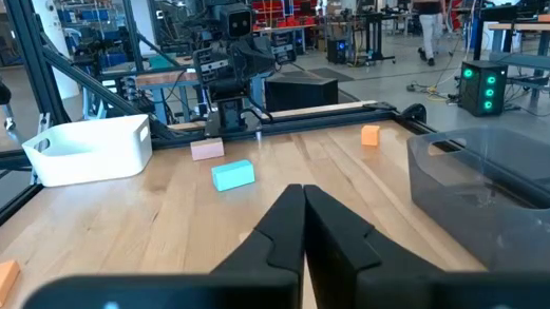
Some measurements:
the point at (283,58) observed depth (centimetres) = 60.9
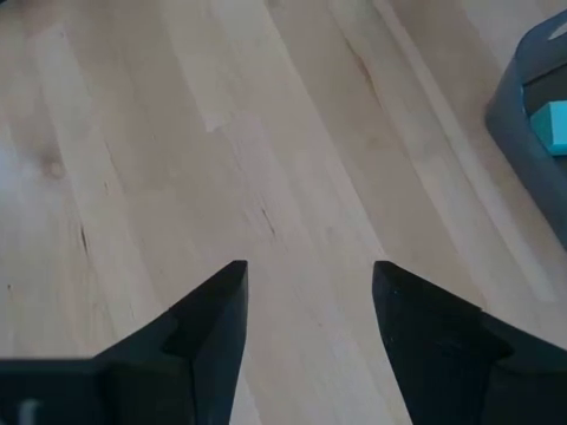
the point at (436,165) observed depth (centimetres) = 30.1
